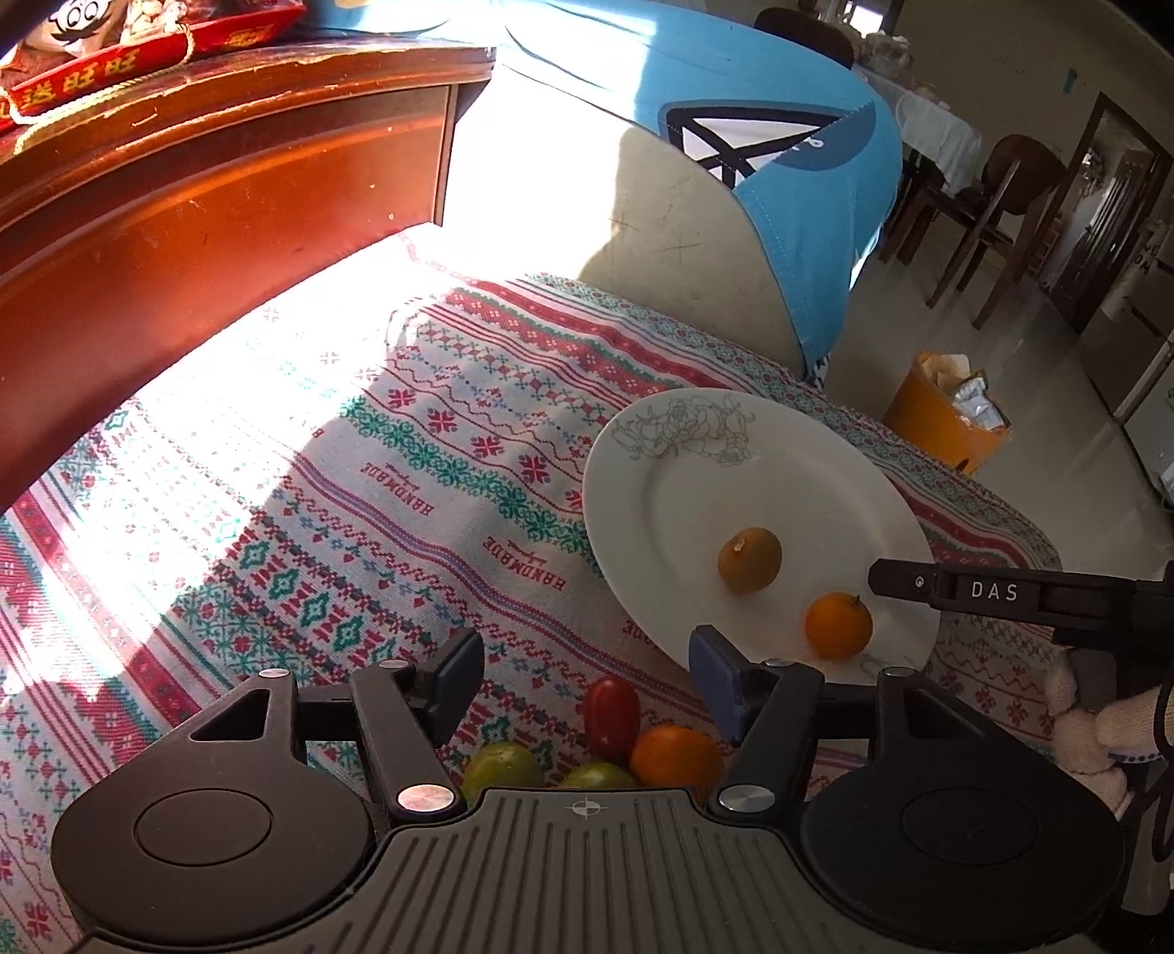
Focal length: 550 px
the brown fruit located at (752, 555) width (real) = 2.9 centimeters
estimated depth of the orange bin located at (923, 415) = 67.1 centimeters
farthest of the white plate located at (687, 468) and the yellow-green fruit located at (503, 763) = the white plate
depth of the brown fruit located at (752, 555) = 22.1 centimeters
